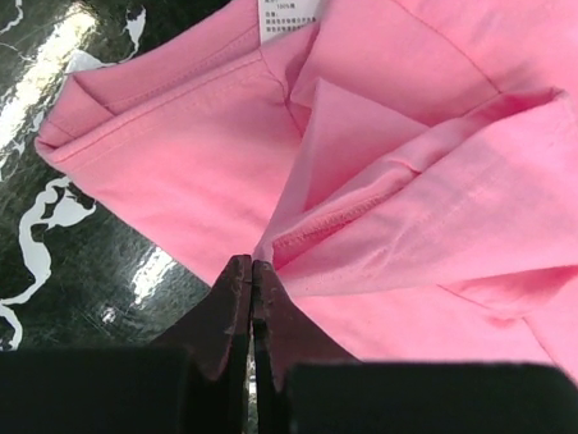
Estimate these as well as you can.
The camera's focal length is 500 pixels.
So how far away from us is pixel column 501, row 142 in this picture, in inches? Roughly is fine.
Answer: approx. 9 inches
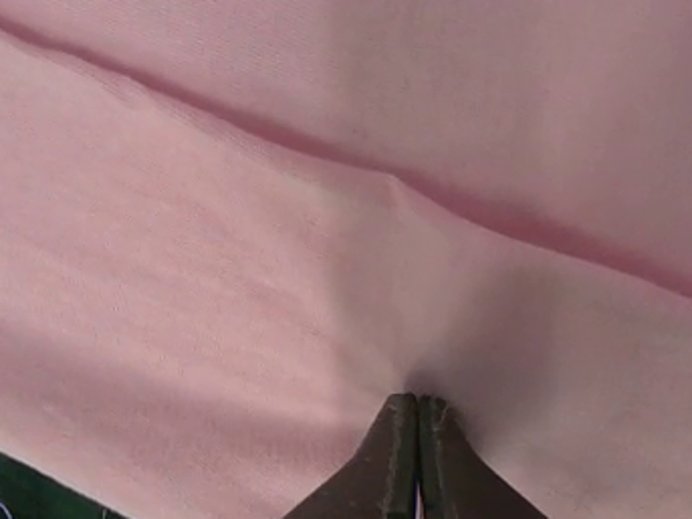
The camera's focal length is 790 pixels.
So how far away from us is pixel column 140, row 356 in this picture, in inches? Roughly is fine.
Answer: approx. 7 inches
